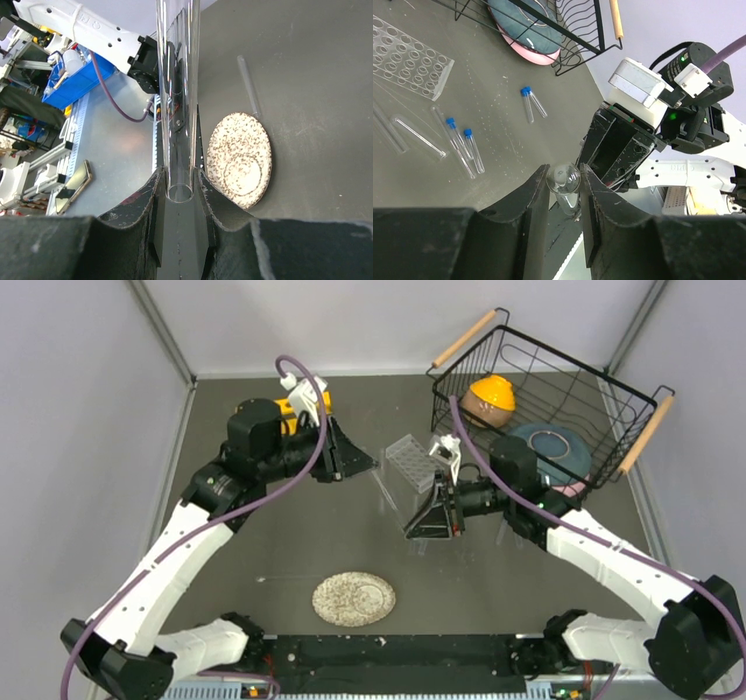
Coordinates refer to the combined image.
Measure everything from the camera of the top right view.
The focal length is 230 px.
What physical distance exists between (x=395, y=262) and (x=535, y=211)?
0.199 feet

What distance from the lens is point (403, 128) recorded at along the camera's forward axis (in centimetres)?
36.3

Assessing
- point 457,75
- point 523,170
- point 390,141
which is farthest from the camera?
point 523,170

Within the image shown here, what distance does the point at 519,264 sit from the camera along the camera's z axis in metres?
0.067

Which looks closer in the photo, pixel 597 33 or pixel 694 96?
pixel 694 96

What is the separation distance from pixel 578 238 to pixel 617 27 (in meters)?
0.527

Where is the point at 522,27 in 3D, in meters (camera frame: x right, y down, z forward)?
(-0.089, -0.252, 0.503)

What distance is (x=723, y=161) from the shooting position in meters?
0.473

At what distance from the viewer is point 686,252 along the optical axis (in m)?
0.030

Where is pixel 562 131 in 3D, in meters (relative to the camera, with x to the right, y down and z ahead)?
(0.000, -0.025, 0.620)

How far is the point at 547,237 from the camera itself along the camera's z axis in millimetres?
514

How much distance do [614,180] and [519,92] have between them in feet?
1.222

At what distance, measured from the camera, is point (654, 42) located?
0.656 meters

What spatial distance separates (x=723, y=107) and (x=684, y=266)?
76.2cm

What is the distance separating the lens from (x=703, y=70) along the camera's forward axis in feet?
0.617

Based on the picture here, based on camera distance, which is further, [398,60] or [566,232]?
[566,232]

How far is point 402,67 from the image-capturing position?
1.155 feet
